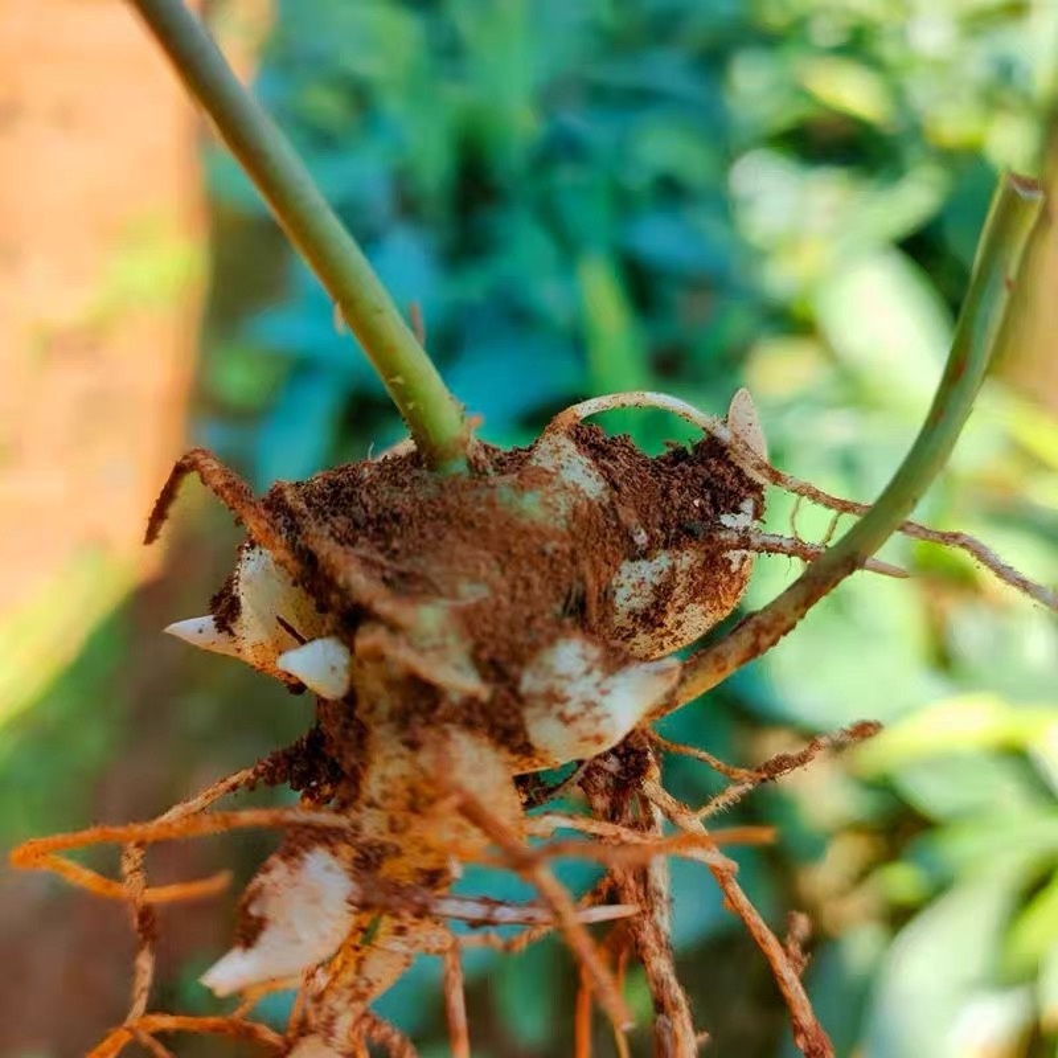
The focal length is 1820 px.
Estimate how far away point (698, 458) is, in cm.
26.7
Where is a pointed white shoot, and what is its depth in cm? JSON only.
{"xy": [587, 698], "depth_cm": 22.9}
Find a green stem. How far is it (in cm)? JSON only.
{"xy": [922, 454], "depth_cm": 22.6}
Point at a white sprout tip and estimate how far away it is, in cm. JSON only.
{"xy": [320, 667], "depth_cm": 23.1}
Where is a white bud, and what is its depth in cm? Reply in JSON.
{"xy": [288, 921], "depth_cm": 23.3}
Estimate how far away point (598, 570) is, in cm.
24.4
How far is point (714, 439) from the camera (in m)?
0.268
